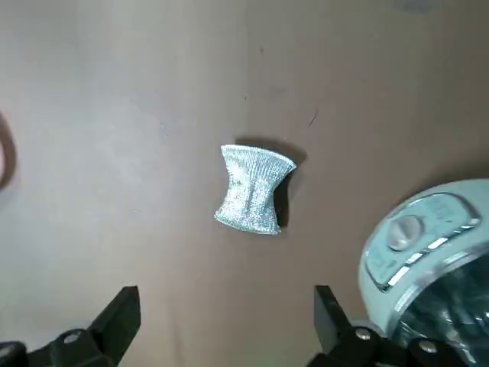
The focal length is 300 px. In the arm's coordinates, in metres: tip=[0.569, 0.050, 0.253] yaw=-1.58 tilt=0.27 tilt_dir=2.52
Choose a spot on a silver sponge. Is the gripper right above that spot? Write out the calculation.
Silver sponge: pixel (257, 170)
Where the gripper would land: (268, 169)
Error right in the picture: about -0.014 m
Error up in the picture: about -0.001 m
Picture right, in the arm's axes = (cos(yaw), sin(yaw)) = (cos(-1.58), sin(-1.58)) = (-0.009, -1.000)
Picture up, in the arm's axes = (-sin(yaw), cos(yaw)) = (1.000, -0.009)
Move = error right * picture right + error up * picture up = -0.014 * (-0.009, -1.000) + (-0.001) * (1.000, -0.009) = (-0.001, 0.014) m
New position = tip + move = (0.569, 0.050) + (-0.001, 0.014) = (0.568, 0.064) m
Distance to move = sqrt((-0.001)^2 + 0.014^2) = 0.014 m
Lined up (within 0.02 m)? 0.014 < 0.02, so yes
